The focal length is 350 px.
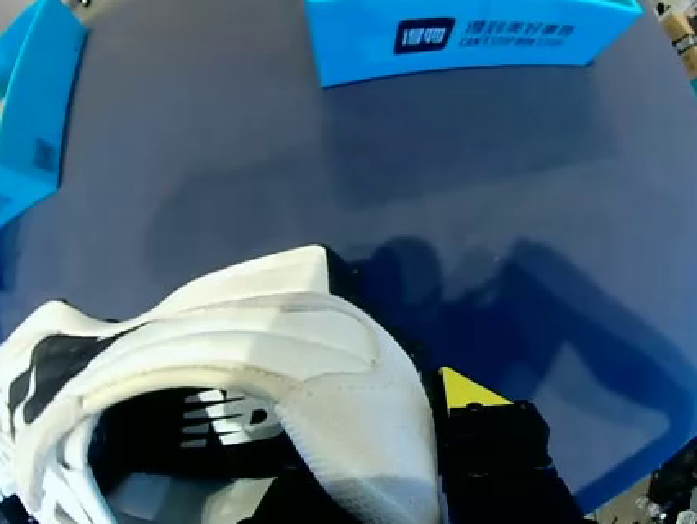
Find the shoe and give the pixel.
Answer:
[234,367]

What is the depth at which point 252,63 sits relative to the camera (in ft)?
1.165

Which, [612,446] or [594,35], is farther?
[612,446]

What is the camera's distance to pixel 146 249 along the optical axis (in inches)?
13.78

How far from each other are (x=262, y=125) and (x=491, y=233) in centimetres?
27.5

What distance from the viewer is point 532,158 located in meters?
0.338

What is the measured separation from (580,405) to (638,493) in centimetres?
171.6

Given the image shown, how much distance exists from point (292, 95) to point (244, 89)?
61mm

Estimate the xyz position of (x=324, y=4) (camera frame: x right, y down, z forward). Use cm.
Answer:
(-3.0, -19.8, 21.5)

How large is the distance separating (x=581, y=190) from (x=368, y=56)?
29.0 cm

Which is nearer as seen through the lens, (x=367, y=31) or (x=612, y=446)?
(x=367, y=31)

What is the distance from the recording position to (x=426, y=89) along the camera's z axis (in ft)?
1.134

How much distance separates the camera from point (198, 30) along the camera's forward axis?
0.362 m

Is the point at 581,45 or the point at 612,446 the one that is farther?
the point at 612,446

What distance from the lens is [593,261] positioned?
331 millimetres

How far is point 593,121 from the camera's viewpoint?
13.27 inches

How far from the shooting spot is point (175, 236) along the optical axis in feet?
1.145

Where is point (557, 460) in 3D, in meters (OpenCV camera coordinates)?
(0.245, 0.259, 0.322)
